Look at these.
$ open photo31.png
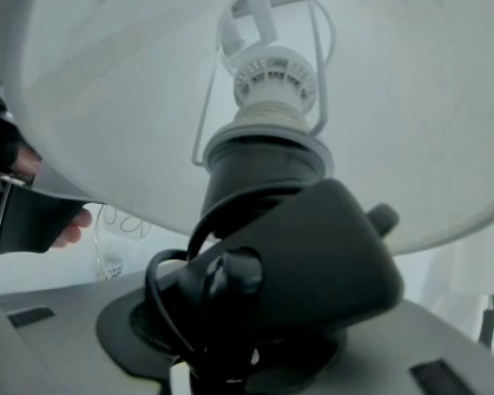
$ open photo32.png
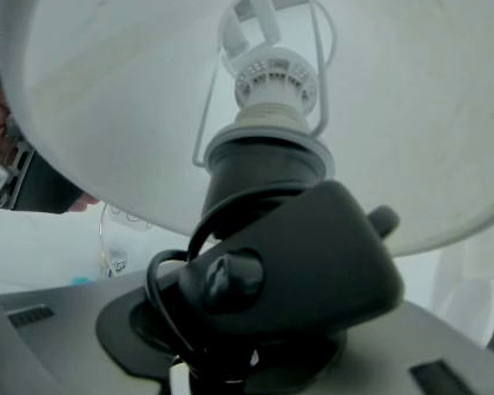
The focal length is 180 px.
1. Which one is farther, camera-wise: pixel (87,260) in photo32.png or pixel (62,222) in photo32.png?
Pixel (87,260) in photo32.png.
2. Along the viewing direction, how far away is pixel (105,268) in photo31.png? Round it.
Approx. 44 centimetres.
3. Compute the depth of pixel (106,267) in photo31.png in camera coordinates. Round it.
Approx. 45 centimetres.
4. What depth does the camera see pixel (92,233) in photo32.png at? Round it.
Approx. 43 centimetres.
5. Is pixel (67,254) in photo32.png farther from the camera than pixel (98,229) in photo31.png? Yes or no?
No.
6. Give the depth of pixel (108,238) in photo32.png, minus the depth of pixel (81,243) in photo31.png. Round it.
7 centimetres.
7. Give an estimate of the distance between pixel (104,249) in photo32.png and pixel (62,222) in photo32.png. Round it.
Approx. 15 centimetres.
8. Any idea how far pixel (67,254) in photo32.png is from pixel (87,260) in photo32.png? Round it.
Approx. 7 centimetres.
